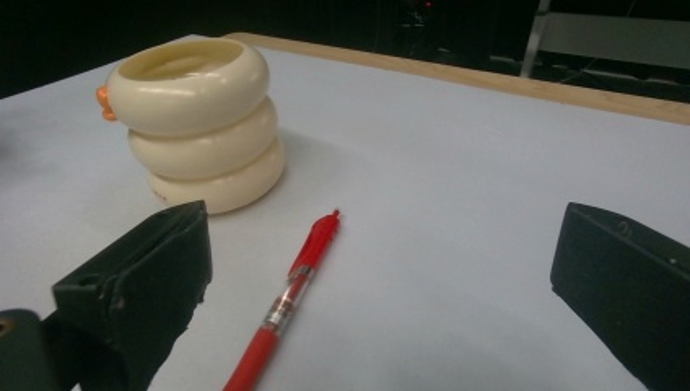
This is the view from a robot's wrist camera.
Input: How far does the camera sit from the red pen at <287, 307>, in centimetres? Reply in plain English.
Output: 18.8 cm.
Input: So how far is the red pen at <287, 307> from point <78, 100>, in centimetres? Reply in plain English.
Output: They're about 43.2 cm apart.
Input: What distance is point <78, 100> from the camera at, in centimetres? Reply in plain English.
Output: Its depth is about 44.0 cm.
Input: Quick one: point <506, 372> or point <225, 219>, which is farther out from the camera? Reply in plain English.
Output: Point <225, 219> lies farther out.
